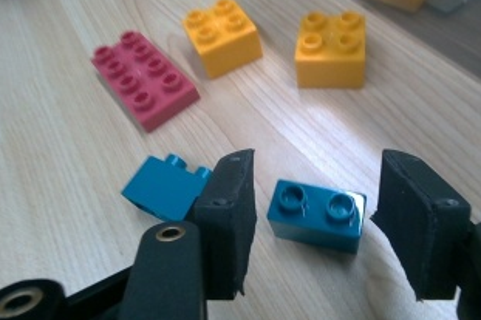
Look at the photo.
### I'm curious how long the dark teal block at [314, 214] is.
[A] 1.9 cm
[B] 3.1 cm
B

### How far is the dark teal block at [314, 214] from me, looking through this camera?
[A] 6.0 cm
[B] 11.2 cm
B

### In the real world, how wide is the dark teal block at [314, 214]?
2.1 cm

